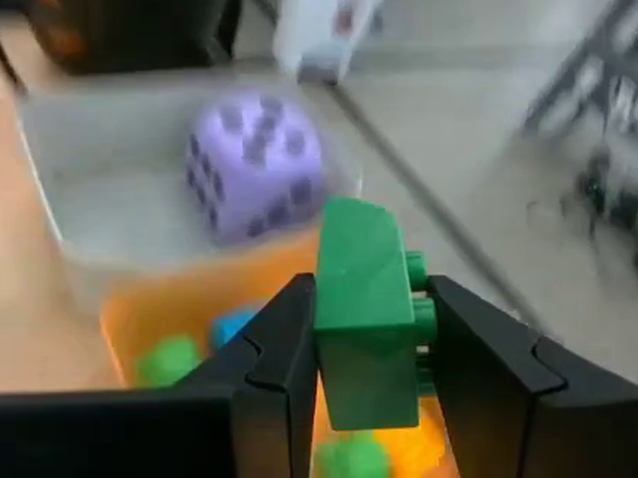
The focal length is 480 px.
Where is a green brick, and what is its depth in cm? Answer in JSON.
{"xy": [362, 307], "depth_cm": 9.5}
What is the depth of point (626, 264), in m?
1.92
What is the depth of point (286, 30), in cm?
192.5
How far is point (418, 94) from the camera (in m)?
2.28
